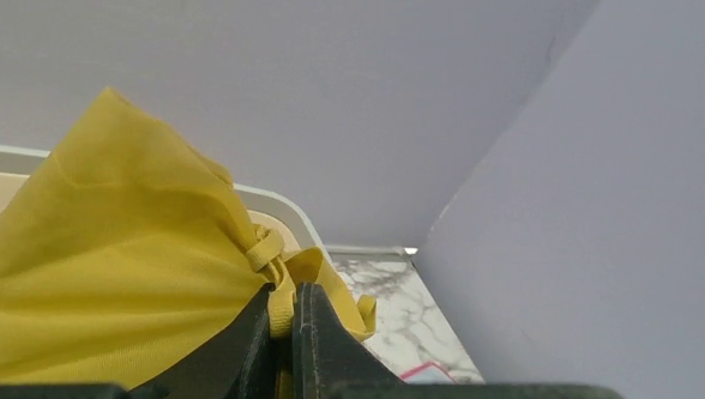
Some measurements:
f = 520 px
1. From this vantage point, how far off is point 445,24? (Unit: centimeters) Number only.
66.7
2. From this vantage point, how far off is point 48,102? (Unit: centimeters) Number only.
52.3
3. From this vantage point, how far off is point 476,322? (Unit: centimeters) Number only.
86.0
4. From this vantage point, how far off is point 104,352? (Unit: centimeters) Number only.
15.4
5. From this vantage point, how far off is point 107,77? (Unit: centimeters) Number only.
53.2
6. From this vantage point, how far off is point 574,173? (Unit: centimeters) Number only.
75.2
